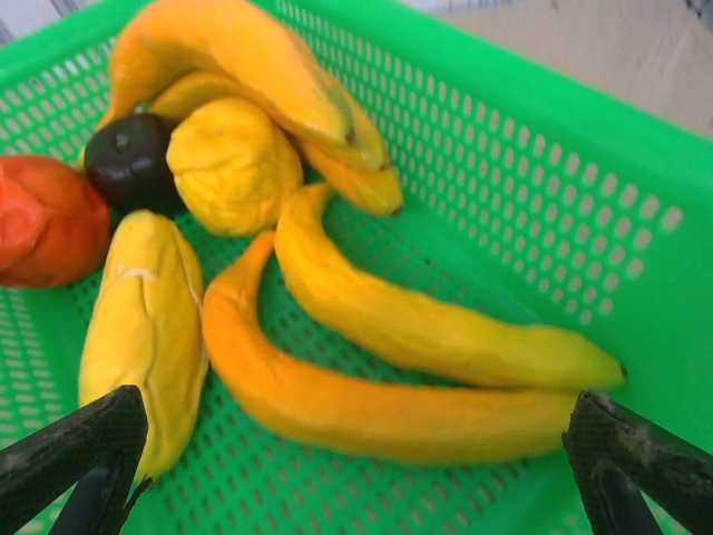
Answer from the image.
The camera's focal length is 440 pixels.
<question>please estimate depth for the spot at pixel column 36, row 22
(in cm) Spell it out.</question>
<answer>forty-two centimetres</answer>
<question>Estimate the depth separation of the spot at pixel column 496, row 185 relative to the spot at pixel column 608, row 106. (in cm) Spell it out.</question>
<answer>five centimetres</answer>
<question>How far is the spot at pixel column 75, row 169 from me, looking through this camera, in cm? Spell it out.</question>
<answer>twenty-five centimetres</answer>
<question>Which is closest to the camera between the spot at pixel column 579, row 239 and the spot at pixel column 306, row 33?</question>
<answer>the spot at pixel column 579, row 239</answer>
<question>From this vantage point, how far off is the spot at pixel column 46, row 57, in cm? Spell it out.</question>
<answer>twenty-five centimetres</answer>
